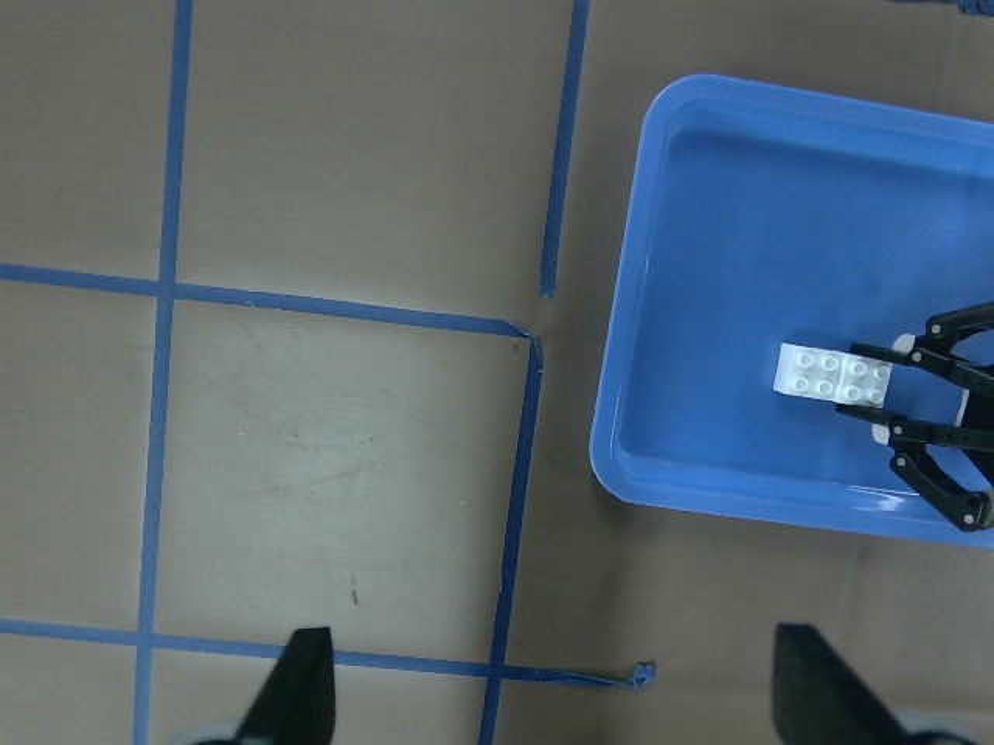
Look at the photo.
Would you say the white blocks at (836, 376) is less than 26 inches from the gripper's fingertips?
Yep.
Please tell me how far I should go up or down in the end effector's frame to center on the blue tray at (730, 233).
Up 4.5 inches.
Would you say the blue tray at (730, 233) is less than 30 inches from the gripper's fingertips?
Yep.
